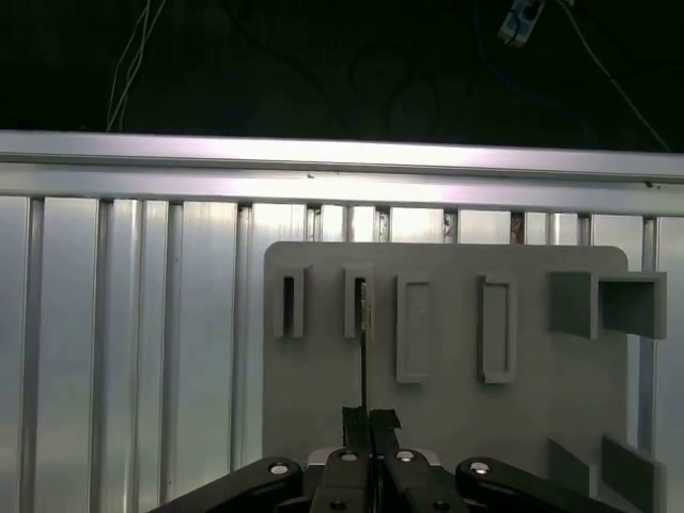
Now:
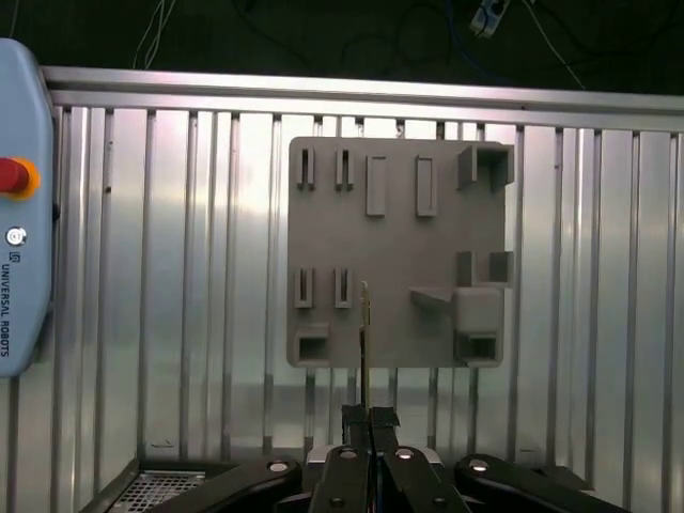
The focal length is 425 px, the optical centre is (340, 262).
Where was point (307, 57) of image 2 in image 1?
[310, 70]
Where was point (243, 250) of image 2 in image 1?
[189, 430]
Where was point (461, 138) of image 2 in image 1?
[551, 238]
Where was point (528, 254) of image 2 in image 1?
[663, 432]
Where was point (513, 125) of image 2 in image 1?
[638, 216]
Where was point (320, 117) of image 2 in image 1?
[316, 204]
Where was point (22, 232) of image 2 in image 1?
out of view
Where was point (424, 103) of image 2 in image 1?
[488, 179]
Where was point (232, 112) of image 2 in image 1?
[171, 199]
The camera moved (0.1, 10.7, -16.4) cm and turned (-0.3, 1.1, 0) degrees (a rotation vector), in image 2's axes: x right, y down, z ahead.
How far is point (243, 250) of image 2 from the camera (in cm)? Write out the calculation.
In image 1: (189, 430)
Lens distortion: small
Without the rotation = (189, 430) rotated by (0.3, -1.1, 0) degrees = (180, 429)
Shift in y = 429 − 250 = 179 px
Pixels from centre = 429 − 262 = 167 px
Depth = (focal length × move down − pixels from centre × move ahead) ÷ shift = (425 × 10.7 − 167 × (-16.4)) ÷ 179 = (4547.5 − (-2738.8)) ÷ 179 = 7286.3 ÷ 179 = 40.7 cm
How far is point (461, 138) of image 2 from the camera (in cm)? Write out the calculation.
In image 1: (551, 238)
Lens distortion: small
Without the rotation = (551, 238) rotated by (0.3, -1.1, 0) degrees = (541, 236)
Shift in y = 236 − 138 = 98 px
Pixels from centre = 236 − 262 = -26 px
Depth = (focal length × move down − pixels from centre × move ahead) ÷ shift = (425 × 10.7 − (-26) × (-16.4)) ÷ 98 = (4547.5 − 426.4) ÷ 98 = 4121.1 ÷ 98 = 42.1 cm
